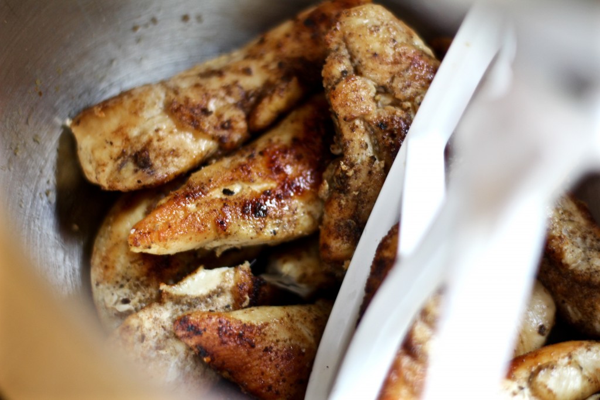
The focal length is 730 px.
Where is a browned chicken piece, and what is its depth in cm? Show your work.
Location: (248, 192)
Endpoints: (136, 251), (327, 145)
Size in the image = √((327 − 136)² + (251 − 145)²) = 218 px
Real size ≈ 8.3 cm
Distance from the camera = focal length × real size / size in the image = 730 × 8.3 / 218 = 27.8 cm
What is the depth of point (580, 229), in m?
0.265
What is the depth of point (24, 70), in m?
0.283
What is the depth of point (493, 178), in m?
0.195
